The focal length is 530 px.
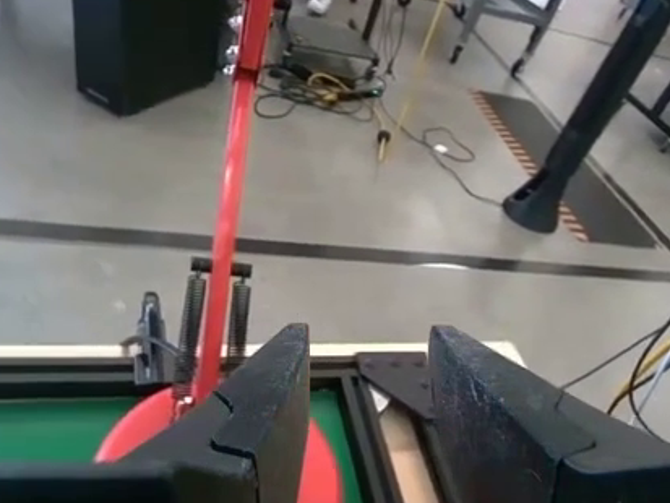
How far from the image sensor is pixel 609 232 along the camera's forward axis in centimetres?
254.5

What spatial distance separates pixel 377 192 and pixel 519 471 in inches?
87.18

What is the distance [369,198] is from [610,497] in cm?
216.6

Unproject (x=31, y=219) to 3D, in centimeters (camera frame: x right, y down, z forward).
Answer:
(-93.3, -9.7, 161.8)

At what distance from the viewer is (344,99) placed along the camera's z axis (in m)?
2.849

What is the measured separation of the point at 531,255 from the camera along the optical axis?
2.211 meters

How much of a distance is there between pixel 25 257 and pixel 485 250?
1.633 metres

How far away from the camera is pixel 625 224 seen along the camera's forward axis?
2650 mm

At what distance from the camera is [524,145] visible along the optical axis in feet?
9.976

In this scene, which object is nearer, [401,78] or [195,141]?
[195,141]

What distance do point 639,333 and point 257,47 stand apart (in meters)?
2.155

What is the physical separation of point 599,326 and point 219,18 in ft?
6.758

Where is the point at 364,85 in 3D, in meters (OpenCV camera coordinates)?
(0.163, -0.925, 2.966)

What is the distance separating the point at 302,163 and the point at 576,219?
1.353 meters

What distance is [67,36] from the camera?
2.570 meters

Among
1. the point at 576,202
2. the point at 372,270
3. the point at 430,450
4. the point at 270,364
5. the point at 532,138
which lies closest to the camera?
the point at 270,364

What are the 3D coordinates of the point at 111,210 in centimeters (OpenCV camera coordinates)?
(-73.8, -13.6, 174.3)

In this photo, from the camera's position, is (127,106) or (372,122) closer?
(127,106)

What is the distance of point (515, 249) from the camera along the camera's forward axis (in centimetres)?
220.7

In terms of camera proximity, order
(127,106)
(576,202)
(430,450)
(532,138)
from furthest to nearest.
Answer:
(532,138) > (576,202) > (127,106) > (430,450)

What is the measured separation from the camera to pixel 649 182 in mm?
3138

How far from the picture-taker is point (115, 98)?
6.967 feet

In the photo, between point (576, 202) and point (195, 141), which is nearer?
point (195, 141)
